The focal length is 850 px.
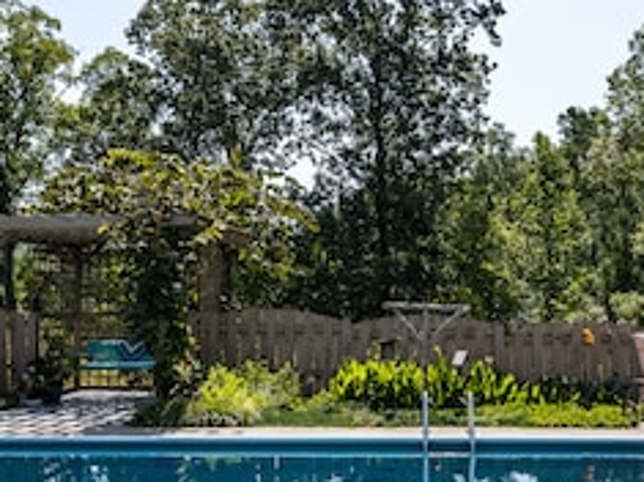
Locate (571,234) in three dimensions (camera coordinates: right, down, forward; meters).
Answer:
(6.61, -0.18, 21.80)

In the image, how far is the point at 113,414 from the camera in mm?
11158

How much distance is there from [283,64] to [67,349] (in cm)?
818

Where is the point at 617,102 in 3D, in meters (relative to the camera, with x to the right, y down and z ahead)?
(6.98, -3.25, 19.42)

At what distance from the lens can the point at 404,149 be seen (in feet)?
60.2

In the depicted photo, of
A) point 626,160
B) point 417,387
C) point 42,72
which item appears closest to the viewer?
point 417,387

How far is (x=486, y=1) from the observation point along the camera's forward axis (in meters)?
18.3

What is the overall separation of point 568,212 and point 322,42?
848 centimetres

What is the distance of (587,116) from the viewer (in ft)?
99.8

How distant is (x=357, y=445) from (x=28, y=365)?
5.99 m

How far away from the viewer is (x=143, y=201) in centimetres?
1125

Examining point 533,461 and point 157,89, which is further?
point 157,89

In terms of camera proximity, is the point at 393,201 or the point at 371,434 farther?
the point at 393,201

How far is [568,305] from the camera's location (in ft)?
61.9

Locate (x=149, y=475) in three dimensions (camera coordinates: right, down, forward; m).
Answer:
(-1.63, 2.27, 8.33)

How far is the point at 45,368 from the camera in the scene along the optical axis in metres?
12.8

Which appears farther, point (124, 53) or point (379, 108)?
point (124, 53)

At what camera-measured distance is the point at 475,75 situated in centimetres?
1821

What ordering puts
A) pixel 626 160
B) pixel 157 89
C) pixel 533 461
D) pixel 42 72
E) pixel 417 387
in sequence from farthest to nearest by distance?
pixel 42 72 → pixel 157 89 → pixel 626 160 → pixel 417 387 → pixel 533 461

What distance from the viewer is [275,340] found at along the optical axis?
12338mm

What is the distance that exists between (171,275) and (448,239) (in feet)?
28.1

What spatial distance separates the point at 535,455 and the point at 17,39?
20665mm

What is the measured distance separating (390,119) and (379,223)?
226 centimetres
